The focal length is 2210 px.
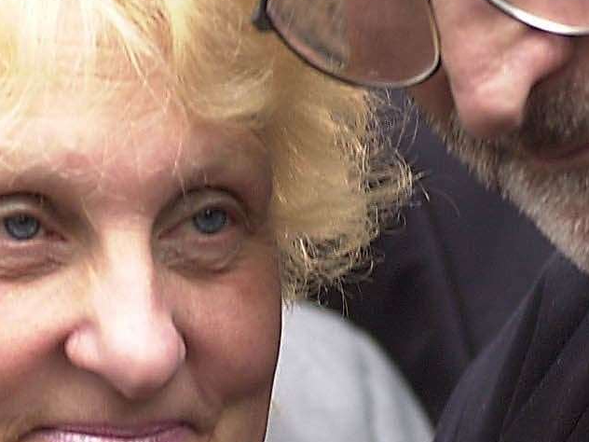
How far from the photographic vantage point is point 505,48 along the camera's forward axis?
2.01m

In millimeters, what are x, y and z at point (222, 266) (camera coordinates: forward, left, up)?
(2165, 71, -44)

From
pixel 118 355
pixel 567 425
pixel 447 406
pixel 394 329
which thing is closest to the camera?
pixel 118 355

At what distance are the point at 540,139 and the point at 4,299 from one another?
0.53 metres

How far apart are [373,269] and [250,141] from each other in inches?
54.6

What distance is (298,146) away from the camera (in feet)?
7.46

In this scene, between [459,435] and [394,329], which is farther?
[394,329]

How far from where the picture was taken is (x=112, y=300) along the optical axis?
2069mm

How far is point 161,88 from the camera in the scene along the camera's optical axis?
2084mm

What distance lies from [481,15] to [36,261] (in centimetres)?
48

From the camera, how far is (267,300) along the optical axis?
220cm

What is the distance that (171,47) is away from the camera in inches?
82.2

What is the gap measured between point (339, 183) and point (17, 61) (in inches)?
17.2

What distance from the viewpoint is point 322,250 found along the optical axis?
2.50 m

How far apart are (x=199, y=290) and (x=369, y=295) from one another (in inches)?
59.6

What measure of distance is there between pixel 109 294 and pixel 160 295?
5cm

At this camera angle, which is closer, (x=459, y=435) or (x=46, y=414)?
(x=46, y=414)

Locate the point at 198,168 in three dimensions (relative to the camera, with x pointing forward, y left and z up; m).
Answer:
(2.10, 0.09, 0.05)

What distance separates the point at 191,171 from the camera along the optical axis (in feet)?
6.88

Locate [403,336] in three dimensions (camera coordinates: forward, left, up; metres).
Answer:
(3.64, -0.18, -0.19)

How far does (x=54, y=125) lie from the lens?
205 cm

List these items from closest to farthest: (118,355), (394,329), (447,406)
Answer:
(118,355) → (447,406) → (394,329)

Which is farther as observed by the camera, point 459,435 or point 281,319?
point 459,435
